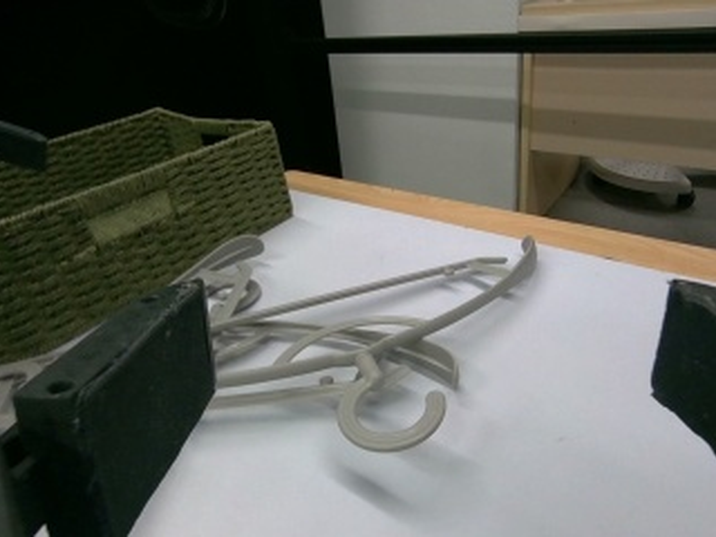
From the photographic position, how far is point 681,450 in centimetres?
27.2

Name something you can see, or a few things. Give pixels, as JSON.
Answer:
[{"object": "hangers", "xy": [363, 325]}]

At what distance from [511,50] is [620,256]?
795 mm

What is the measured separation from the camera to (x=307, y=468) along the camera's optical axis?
0.304 metres

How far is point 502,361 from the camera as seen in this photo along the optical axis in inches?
14.07

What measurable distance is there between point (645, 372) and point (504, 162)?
133.2cm

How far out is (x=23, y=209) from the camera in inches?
24.84

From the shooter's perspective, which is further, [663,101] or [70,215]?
[663,101]

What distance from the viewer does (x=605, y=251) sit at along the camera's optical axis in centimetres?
48.2

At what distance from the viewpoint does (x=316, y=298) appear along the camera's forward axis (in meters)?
0.444

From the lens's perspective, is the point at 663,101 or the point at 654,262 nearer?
the point at 654,262

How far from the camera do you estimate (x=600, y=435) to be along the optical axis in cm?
29.0

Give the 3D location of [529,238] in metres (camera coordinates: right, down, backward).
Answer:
(0.164, -0.029, -0.455)

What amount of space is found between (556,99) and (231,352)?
1.341m

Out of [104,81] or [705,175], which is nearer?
[104,81]

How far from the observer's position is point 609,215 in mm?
1700

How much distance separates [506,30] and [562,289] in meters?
1.194

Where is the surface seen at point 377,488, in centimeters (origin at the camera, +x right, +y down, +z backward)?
(1.2, 12.9, -28.4)
